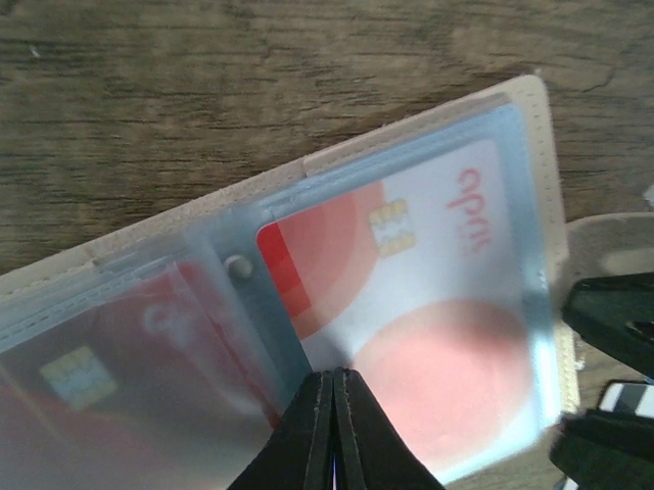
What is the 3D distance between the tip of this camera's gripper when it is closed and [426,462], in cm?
3.9

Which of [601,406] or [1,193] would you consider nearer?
[1,193]

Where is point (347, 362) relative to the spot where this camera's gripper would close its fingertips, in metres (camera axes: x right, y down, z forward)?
(0.003, -0.008, -0.001)

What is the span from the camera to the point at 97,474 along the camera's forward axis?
0.266 feet

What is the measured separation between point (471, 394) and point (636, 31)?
0.330 ft

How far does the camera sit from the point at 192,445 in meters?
0.086

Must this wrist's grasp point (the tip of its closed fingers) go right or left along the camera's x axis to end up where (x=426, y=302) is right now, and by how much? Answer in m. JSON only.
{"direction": "right", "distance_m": 0.022}

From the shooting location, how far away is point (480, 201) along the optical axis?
3.65 inches

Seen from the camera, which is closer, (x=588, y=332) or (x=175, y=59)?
(x=175, y=59)

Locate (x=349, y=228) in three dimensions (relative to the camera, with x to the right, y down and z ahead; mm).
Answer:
(4, -4, 85)

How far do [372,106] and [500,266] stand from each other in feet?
0.164

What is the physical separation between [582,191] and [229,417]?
0.348ft

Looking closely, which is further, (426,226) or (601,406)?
(601,406)

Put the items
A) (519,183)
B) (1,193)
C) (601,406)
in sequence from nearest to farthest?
(1,193), (519,183), (601,406)

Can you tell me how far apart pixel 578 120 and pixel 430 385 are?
0.077 meters

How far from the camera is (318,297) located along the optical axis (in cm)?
8.8

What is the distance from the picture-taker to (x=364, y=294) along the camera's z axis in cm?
9.0

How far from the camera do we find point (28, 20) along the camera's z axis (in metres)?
0.064

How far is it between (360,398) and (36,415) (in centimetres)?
6.2

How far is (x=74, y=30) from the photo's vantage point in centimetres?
6.6

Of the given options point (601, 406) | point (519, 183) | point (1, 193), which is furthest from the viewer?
point (601, 406)

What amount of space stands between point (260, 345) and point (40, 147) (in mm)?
55

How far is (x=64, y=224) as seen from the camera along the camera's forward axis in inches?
2.91

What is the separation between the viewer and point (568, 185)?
0.105 m

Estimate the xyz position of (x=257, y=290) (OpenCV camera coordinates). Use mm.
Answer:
(-15, 9, 84)

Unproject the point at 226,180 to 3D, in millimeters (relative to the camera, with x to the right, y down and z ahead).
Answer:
(-21, -14, 80)

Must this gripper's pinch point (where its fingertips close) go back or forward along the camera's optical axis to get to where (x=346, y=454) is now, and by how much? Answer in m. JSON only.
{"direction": "back", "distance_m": 0.034}
